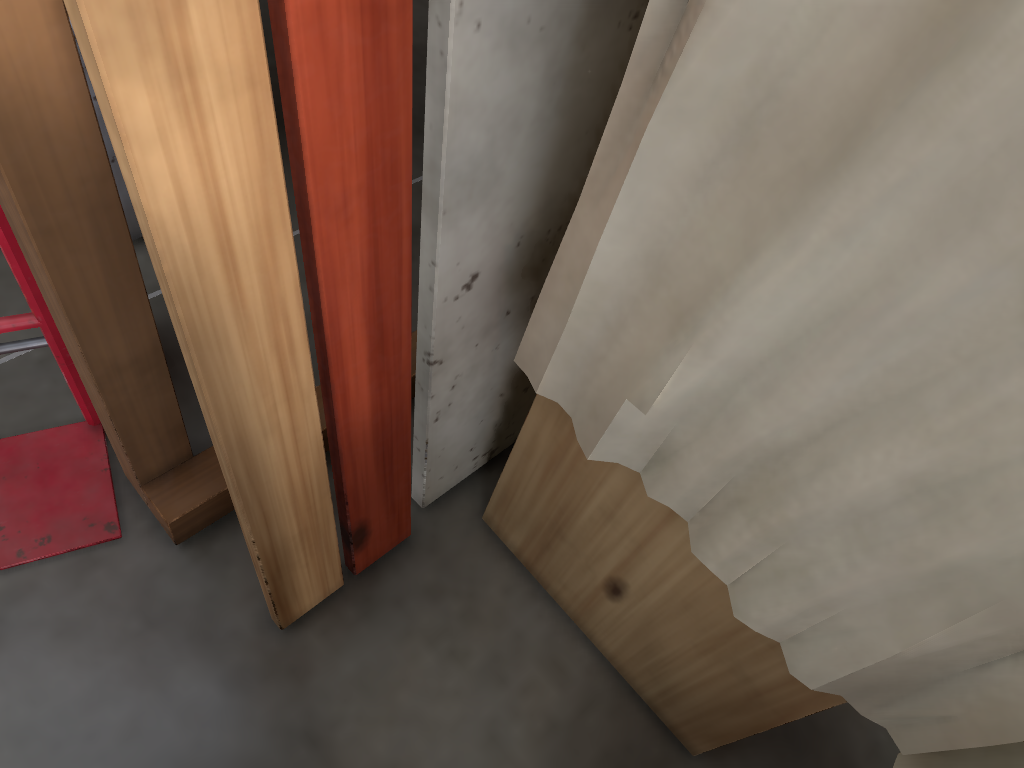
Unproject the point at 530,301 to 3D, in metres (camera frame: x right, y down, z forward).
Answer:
(0.028, -0.124, 1.119)

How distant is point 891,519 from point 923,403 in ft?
0.403

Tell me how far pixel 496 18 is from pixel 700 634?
79.3 centimetres

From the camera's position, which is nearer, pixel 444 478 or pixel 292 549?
pixel 292 549

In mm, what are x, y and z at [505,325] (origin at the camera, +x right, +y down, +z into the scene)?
(-10, -87, 1110)

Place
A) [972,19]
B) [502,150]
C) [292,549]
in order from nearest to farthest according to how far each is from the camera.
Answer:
[972,19]
[502,150]
[292,549]

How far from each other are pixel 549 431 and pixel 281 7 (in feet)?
2.073

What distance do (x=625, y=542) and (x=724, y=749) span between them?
18.13 inches

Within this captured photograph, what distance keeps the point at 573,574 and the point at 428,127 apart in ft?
2.401

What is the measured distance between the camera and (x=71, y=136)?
0.671 meters

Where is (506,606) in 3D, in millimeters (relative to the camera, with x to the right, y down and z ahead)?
(-9, 378, 1268)

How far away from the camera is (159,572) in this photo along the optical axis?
117.9 centimetres

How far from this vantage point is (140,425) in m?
1.048

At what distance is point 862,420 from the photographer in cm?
59.8

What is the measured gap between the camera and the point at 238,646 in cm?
114.4

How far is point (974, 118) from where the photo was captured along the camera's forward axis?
426 mm

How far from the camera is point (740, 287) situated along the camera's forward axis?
0.601 m

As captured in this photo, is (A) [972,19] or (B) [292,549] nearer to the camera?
(A) [972,19]

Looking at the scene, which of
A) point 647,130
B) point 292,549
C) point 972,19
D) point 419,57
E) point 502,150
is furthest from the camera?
point 419,57

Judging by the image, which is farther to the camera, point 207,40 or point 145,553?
point 145,553

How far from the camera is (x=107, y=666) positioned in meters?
1.092

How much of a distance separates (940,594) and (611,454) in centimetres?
35.6

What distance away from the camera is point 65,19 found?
1.958 feet
